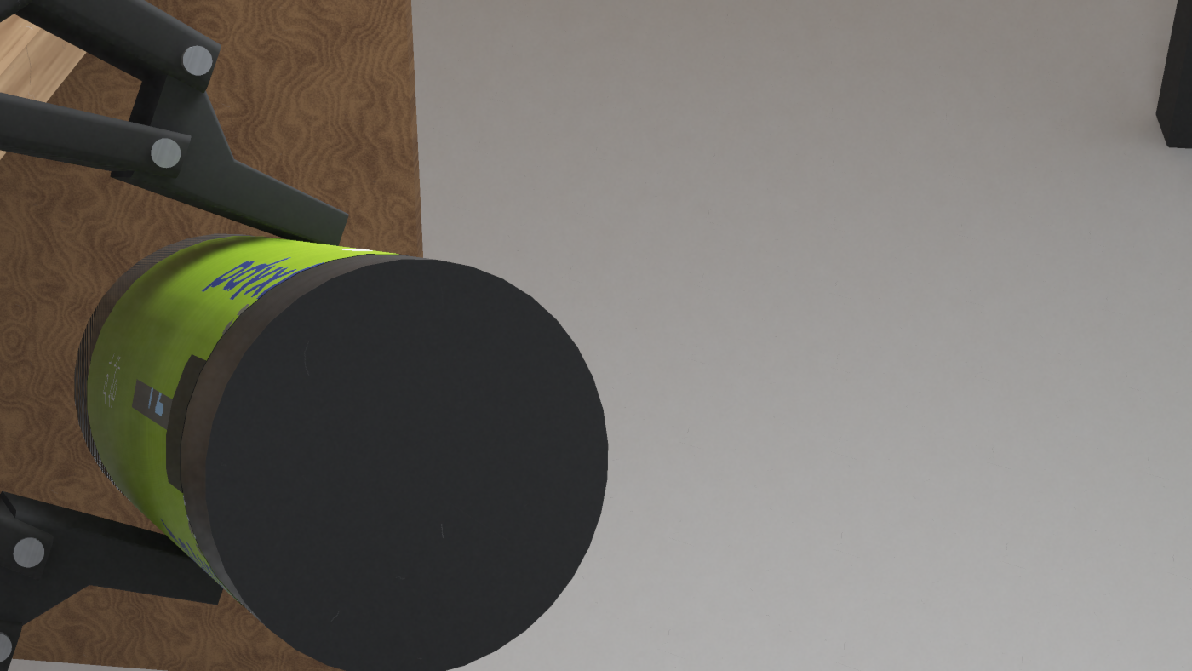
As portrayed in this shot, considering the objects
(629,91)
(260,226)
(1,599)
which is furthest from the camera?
(629,91)

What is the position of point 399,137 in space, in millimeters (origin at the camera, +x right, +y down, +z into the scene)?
(-142, -143, 1335)

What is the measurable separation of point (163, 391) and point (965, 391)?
183.9 cm

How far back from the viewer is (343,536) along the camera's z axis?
23.1cm

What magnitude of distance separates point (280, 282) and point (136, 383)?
0.134 ft

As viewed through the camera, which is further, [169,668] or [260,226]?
[169,668]

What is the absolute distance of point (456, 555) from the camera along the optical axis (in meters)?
0.24

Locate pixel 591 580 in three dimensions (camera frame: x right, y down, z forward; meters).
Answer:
(-0.004, 0.233, 1.757)

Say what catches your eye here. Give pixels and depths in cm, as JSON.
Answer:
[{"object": "bottle", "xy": [350, 441], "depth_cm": 23.1}]

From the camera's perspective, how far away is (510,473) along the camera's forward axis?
24.0 centimetres

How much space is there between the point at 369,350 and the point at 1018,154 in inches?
93.35

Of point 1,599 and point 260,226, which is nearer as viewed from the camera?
point 1,599

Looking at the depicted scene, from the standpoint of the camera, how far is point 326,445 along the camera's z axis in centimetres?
22.9

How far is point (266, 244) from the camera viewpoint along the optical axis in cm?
28.6

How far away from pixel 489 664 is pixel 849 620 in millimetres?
336

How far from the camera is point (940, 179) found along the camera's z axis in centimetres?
244.8

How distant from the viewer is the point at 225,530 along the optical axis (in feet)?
0.74

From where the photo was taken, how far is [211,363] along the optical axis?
0.23 meters
